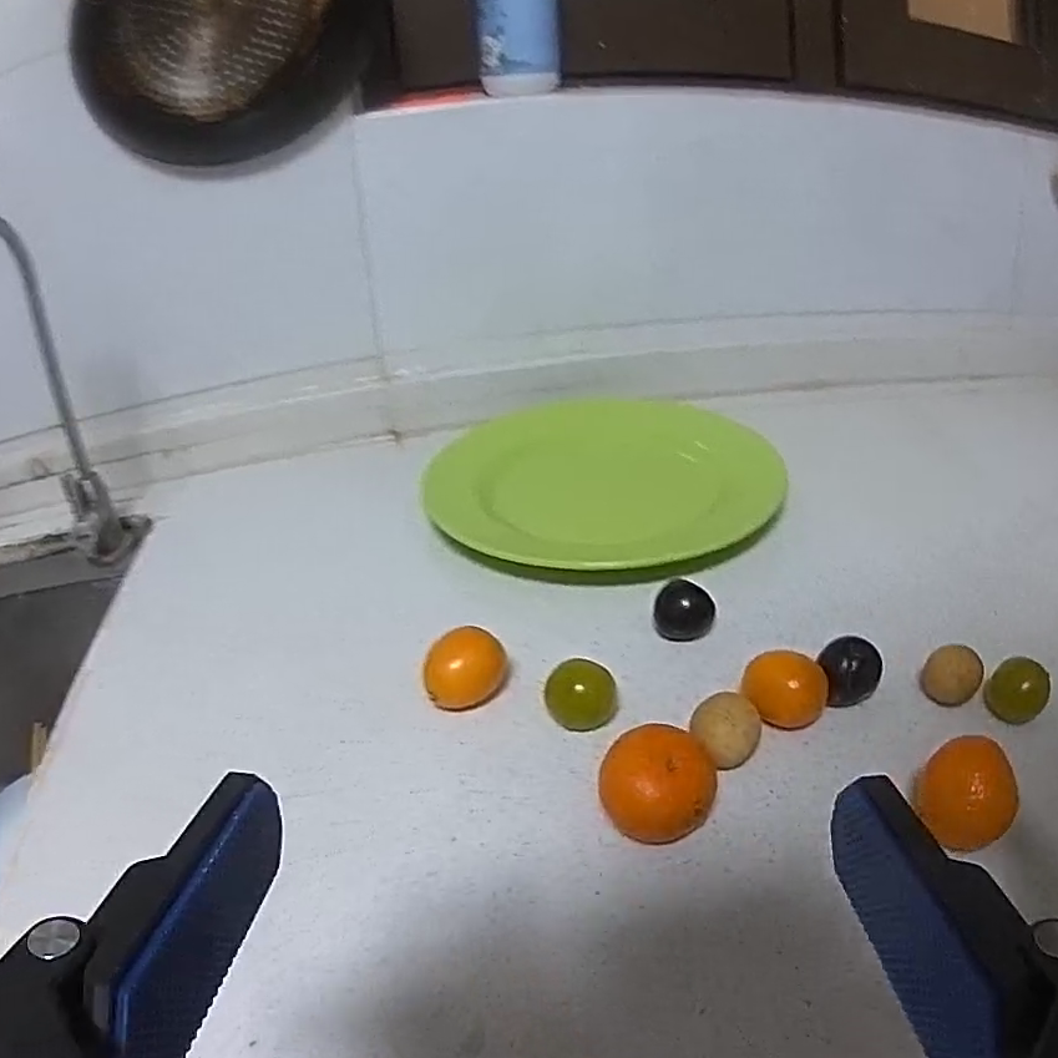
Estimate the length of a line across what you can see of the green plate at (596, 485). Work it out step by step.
Real span ≈ 21.6 cm
Edges: (423, 486), (785, 486)
Span in the image = 785 - 423 = 362 px
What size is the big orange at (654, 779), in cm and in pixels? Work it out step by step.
Real span ≈ 4.0 cm
Edges: (626, 733), (687, 833)
Span in the image = √((687 - 626)² + (833 - 733)²) = 117 px
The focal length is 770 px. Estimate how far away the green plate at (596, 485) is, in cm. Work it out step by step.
Distance = focal length · real span / span in the image = 770 · 21.6 / 362 = 45.9 cm
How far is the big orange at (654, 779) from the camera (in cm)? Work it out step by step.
Distance = focal length · real span / span in the image = 770 · 4.0 / 117 = 26.3 cm
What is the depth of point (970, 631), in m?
0.34
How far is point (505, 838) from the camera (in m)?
0.26
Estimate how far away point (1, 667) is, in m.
0.48
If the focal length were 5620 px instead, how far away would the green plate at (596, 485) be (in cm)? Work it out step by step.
Distance = focal length · real span / span in the image = 5620 · 21.6 / 362 = 335.3 cm
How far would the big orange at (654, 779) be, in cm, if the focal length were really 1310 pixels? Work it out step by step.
Distance = focal length · real span / span in the image = 1310 · 4.0 / 117 = 44.8 cm
